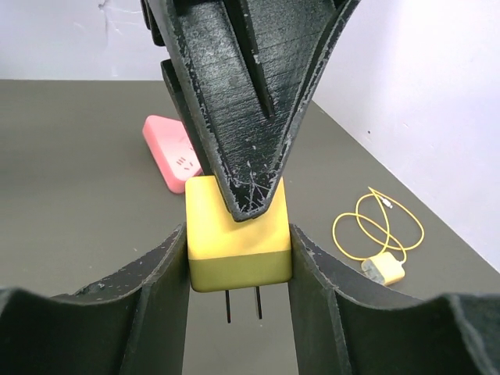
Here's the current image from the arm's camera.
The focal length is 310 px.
Suppose the arm on whichever side of the frame is closer handles the pink power strip at pixel column 164, row 133. Is that the right-side arm?
=> no
If this photo were flipped left-to-right, would the plug at pixel column 383, row 269 be to the right or left of the pink power strip at pixel column 164, row 133?
=> left
In a sideways sweep starting at the far left edge of the camera view, does the gripper line up with the plug at pixel column 383, row 269 after or before its current spot?
=> after
A horizontal line sweeps up the photo from the bottom edge. Which of the pink power strip at pixel column 164, row 133 or the plug at pixel column 383, row 269 does it touch first?
=> the plug
